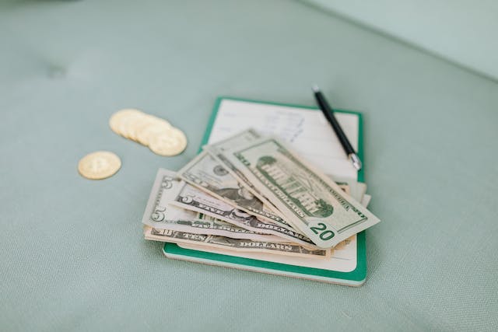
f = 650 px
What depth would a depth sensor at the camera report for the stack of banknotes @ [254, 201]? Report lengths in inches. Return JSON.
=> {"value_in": 21.9}
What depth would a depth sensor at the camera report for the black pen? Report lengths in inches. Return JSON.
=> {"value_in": 24.6}
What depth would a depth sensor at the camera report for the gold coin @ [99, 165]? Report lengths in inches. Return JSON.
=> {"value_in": 23.6}
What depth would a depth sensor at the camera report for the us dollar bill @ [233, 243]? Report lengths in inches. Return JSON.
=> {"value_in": 20.8}
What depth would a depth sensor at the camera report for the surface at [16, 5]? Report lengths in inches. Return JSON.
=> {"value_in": 30.9}
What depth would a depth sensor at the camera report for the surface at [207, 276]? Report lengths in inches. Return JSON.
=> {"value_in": 20.5}
